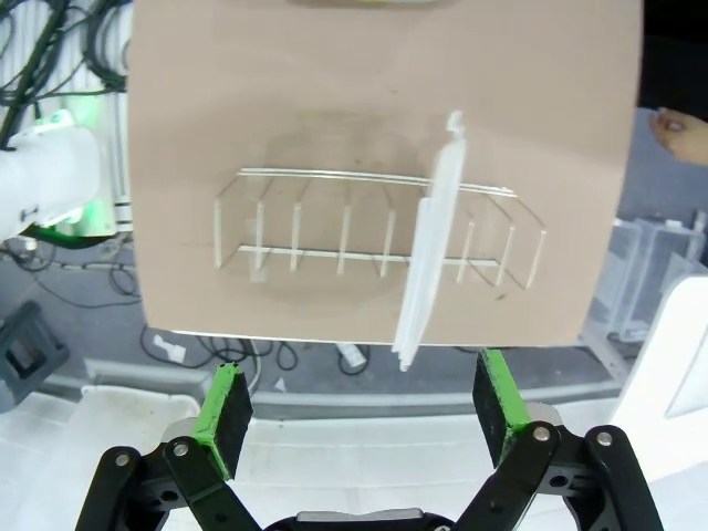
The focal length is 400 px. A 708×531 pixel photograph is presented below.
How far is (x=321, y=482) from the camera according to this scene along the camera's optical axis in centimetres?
133.2

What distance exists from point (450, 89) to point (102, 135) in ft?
1.629

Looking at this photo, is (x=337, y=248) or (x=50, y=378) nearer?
(x=337, y=248)

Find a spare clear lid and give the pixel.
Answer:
(426,266)

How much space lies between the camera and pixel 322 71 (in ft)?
1.212

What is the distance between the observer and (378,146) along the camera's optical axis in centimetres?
40.3

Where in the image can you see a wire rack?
(377,231)

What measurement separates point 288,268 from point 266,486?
118.7 cm

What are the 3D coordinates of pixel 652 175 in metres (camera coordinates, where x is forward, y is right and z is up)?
(1.272, 1.198, 0.398)

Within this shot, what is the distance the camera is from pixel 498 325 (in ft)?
1.638

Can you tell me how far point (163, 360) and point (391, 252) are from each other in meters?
1.437

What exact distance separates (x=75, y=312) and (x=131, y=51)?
1.526m

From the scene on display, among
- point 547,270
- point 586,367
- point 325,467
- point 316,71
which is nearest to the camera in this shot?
point 316,71

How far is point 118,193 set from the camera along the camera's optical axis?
54.6cm

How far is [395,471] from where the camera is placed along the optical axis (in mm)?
1386

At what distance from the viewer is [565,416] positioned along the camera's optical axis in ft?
5.269

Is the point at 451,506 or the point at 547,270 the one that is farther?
the point at 451,506

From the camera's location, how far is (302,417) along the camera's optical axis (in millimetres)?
1574

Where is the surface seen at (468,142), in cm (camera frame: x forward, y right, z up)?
(40.4, 12.2, 14.1)
